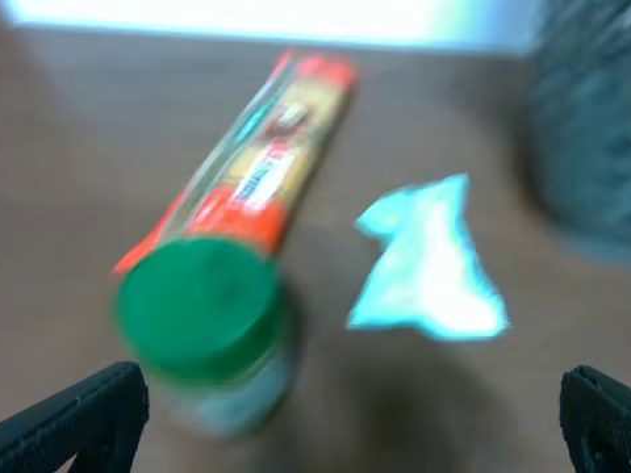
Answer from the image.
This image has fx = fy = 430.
If the end effector travels 4 centimeters straight along where it's pointed, does it stop short of the green-lidded jar? (Y/N)
Y
Distance from the jaw tips to the light blue packet along the approach axis?
Around 13.2 centimeters
